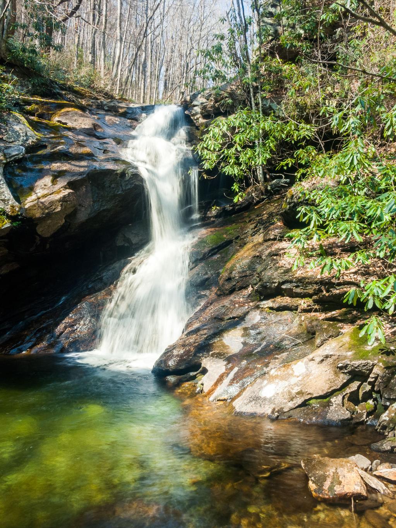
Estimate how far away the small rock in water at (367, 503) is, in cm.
285.0
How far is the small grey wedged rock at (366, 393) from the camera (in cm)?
437.9
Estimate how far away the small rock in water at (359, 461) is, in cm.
332.8
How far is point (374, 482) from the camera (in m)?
3.00
